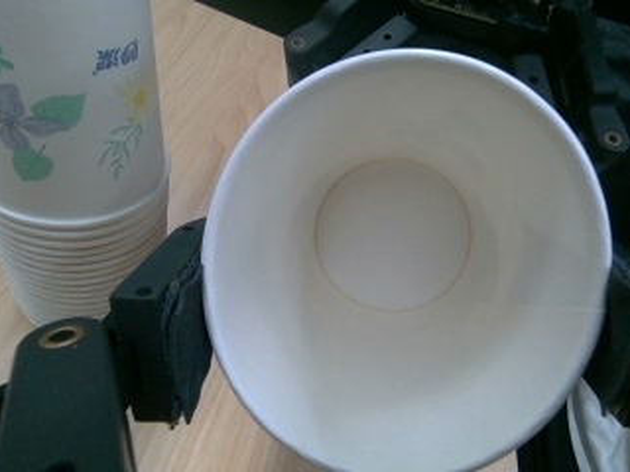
- distant one of point 323,309, point 499,317: point 323,309
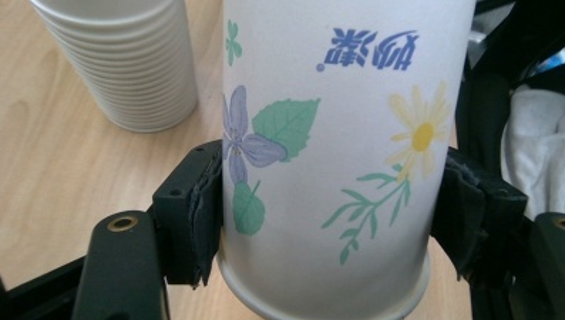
- distant one of point 63,222, point 552,26: point 552,26
